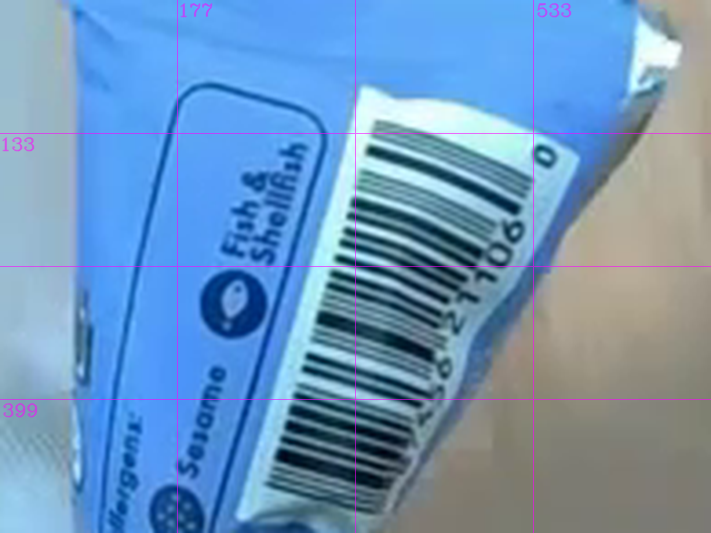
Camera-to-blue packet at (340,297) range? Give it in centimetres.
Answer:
The camera is 8.2 centimetres from the blue packet at (340,297).
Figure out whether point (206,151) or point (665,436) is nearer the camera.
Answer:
That's point (206,151).
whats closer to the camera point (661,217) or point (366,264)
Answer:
That's point (366,264).
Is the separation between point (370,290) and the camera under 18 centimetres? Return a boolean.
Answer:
True
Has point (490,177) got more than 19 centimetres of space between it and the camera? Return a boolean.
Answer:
False
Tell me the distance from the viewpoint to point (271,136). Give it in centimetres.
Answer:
It's roughly 8.0 centimetres from the lens.
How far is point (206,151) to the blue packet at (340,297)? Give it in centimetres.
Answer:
Looks like 1.3 centimetres.
